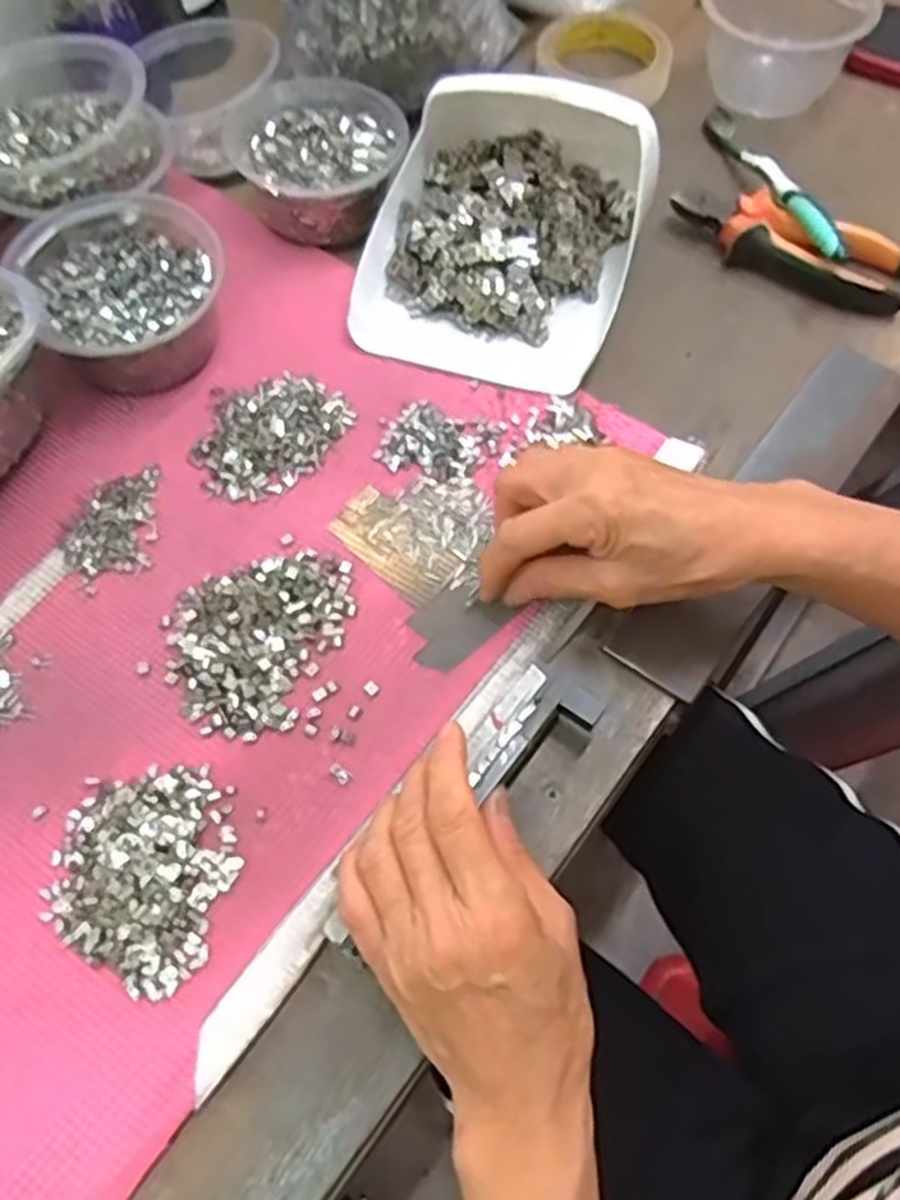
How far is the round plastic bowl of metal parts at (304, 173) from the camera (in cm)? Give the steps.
Endpoints: (222, 140), (409, 140)
True size ~ 12.2 cm
Size in the image = 409 - 222 = 187 px
Focal length ~ 850 px
Depth = focal length * true size / size in the image = 850 * 12.2 / 187 = 55.5 cm
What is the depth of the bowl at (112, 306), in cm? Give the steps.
Endpoints: (0, 264), (225, 263)
True size ~ 13.0 cm
Size in the image = sqrt((225 - 0)**2 + (264 - 263)**2) = 225 px
Depth = focal length * true size / size in the image = 850 * 13.0 / 225 = 49.1 cm
